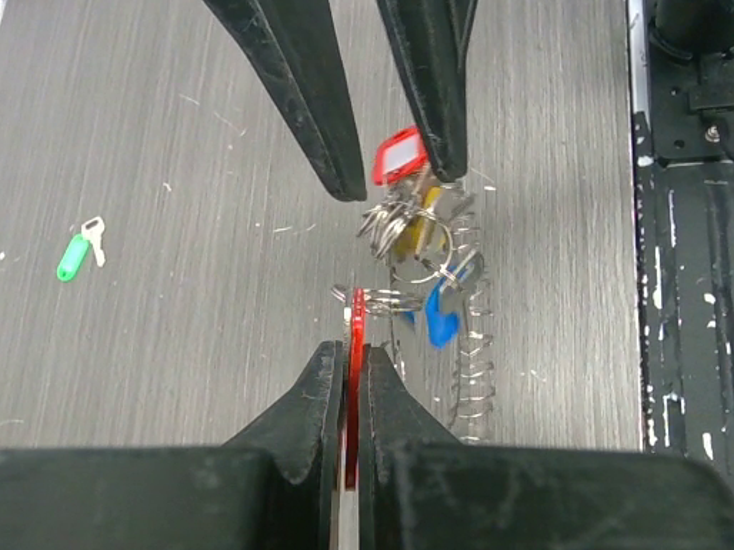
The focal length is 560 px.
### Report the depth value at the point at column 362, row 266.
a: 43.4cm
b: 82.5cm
a

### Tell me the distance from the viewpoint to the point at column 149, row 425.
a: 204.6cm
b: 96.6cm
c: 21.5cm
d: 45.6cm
d

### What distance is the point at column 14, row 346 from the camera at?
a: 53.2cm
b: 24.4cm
a

